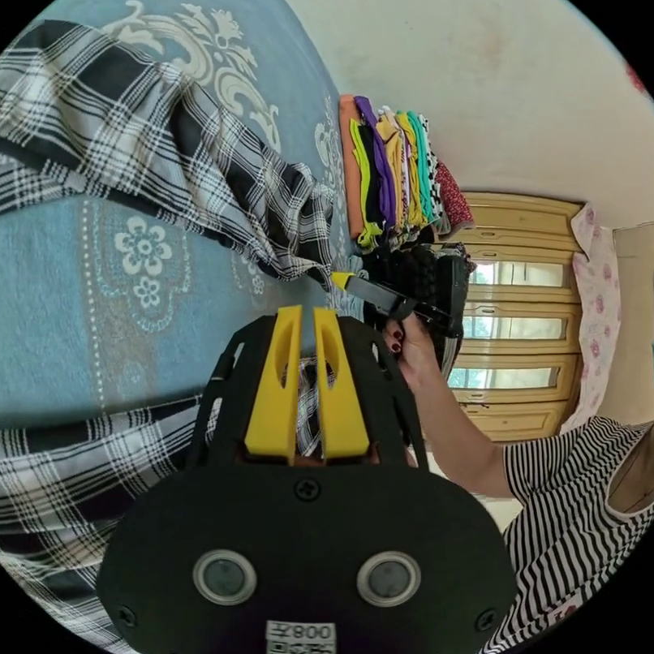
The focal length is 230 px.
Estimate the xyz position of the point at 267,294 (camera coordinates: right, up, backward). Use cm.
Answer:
(-6.5, 3.6, -24.0)

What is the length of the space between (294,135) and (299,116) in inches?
2.22

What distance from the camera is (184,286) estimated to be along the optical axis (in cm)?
14.0

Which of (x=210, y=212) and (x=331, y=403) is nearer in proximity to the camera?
(x=331, y=403)

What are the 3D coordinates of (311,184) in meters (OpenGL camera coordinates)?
(-0.019, 0.204, -0.289)

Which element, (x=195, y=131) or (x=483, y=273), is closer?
(x=195, y=131)

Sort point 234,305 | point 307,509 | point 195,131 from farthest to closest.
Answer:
point 234,305
point 195,131
point 307,509

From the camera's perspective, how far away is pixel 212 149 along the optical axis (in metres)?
0.13

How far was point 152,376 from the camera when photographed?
0.386 ft

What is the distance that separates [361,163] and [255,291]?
1.682ft

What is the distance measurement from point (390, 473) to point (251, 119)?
0.31 metres

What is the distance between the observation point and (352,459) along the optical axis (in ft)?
0.21

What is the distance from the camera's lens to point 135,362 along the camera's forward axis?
10.6 cm

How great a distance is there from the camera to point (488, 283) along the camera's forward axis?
4.970ft

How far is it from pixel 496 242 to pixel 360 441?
1.95 meters

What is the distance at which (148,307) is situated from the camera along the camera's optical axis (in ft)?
0.37

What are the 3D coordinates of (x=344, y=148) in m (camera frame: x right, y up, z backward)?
(0.057, 0.486, -0.507)

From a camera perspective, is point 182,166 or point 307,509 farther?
point 182,166

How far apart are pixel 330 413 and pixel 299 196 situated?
0.28 meters

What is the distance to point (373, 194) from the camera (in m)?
0.53

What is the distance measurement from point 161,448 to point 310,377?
0.771 feet

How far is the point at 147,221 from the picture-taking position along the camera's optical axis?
10.4 centimetres

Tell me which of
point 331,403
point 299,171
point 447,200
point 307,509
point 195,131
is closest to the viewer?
point 307,509
